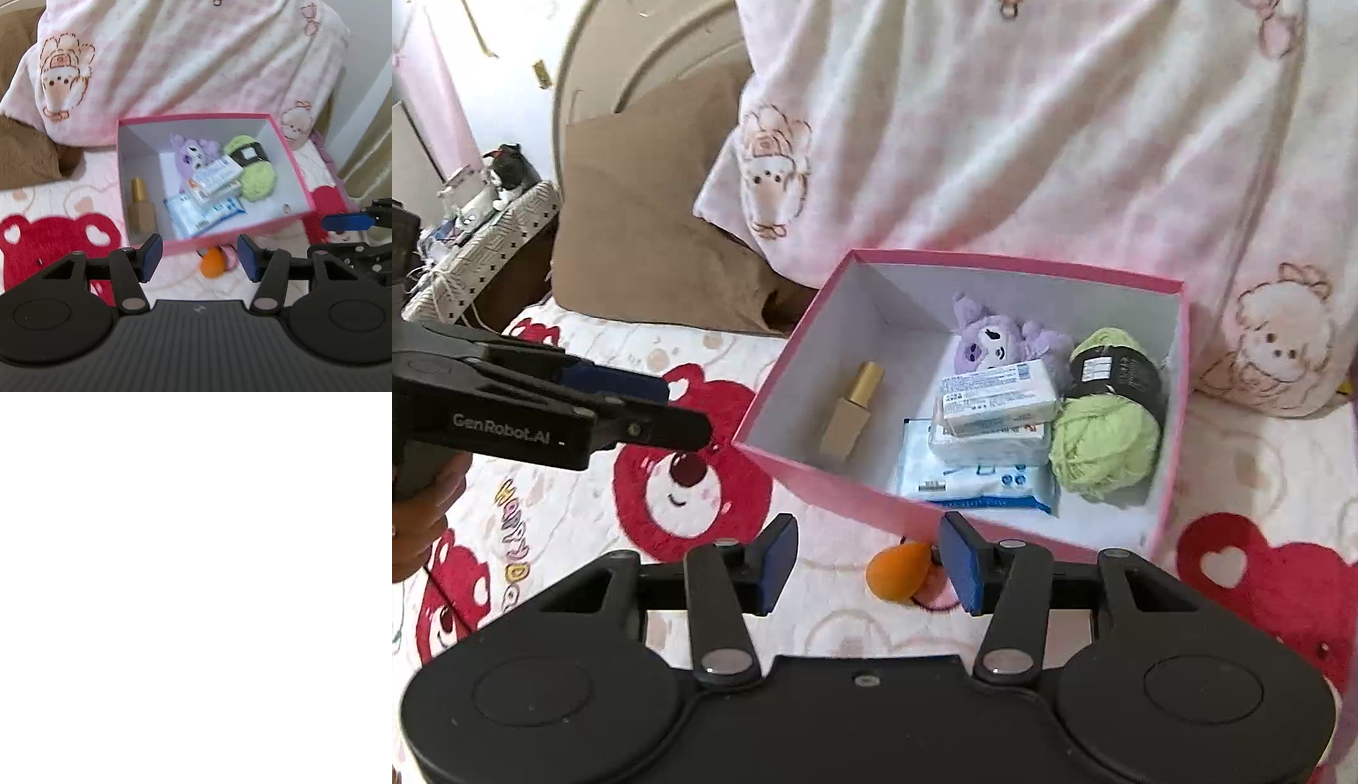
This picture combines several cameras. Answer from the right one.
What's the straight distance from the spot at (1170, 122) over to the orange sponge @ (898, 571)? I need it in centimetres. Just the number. 37.0
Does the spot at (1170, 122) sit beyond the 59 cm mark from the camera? No.
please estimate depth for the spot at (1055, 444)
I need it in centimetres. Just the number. 31.3
